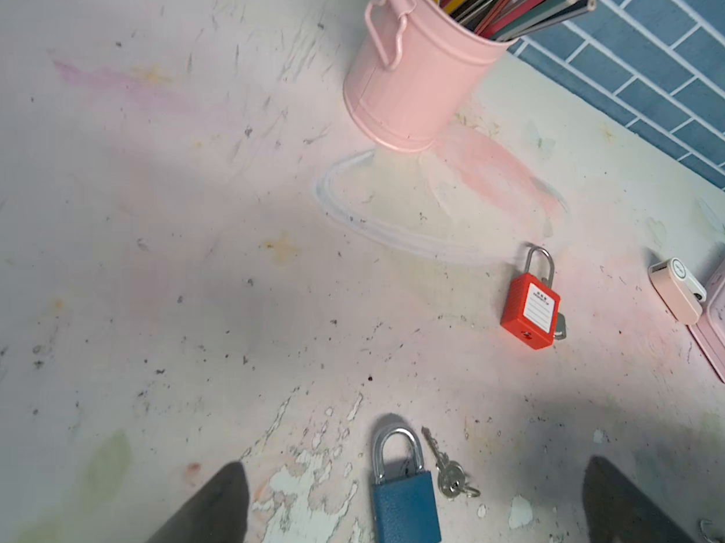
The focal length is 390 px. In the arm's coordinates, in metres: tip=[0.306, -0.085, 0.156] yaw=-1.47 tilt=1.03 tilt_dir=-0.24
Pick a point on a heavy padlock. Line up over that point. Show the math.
Heavy padlock: pixel (406, 517)
Spot straight below the gripper: (274, 474)
Offset right in the image ≈ 0.071 m
Offset up in the image ≈ -0.021 m
Image right, in the arm's axes = (cos(yaw), sin(yaw)) = (cos(-1.47), sin(-1.47)) = (0.101, -0.995)
Image up, in the arm's axes = (-sin(yaw), cos(yaw)) = (0.995, 0.101)
Move = offset right · image right + offset up · image up = 0.071 · (0.101, -0.995) + (-0.021) · (0.995, 0.101) = (-0.014, -0.073) m
Goal = tip + move = (0.306, -0.085) + (-0.014, -0.073) = (0.292, -0.158) m
Length of the move = √((-0.014)² + (-0.073)²) = 0.074 m
Lined up before the move (within 0.02 m)? 0.074 ≥ 0.02, so no
